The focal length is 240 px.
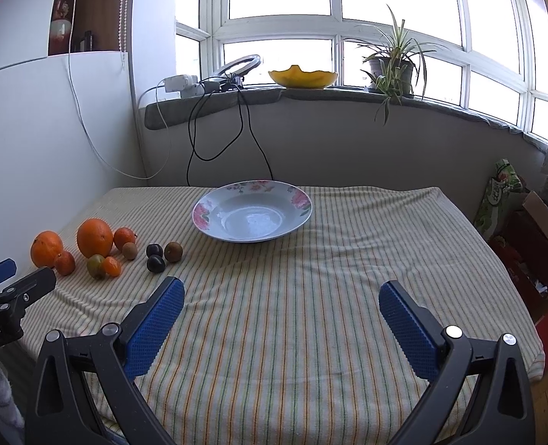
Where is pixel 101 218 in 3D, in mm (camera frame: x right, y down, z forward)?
(-365, -5, 400)

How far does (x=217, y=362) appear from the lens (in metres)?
0.18

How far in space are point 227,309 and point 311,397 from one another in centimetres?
12.2

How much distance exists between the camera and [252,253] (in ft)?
1.01

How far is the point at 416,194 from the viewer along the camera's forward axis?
394 millimetres

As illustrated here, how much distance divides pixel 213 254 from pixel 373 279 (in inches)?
8.04

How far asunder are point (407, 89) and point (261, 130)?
1.330ft

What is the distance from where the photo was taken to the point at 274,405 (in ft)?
0.47

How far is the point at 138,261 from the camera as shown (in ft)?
0.96

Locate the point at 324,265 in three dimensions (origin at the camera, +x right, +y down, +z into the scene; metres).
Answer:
(0.061, 0.053, 0.279)

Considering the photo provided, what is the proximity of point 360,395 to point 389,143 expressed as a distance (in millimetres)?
602

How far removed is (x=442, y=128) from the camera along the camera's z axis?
50.5cm

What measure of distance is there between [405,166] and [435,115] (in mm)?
183

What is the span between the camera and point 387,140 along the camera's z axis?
55.8cm

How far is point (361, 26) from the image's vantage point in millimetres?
893

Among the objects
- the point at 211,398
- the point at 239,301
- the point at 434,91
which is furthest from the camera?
the point at 434,91

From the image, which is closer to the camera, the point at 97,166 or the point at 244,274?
the point at 244,274

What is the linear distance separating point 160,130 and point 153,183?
18.6cm

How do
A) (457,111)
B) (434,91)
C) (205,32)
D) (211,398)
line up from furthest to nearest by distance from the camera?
(434,91) > (205,32) > (457,111) > (211,398)

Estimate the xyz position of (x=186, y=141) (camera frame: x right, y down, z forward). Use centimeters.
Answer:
(-25.1, -22.9, 61.5)

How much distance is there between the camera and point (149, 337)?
2.79 inches

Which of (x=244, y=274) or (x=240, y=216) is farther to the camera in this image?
(x=240, y=216)

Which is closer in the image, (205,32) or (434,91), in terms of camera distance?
(205,32)
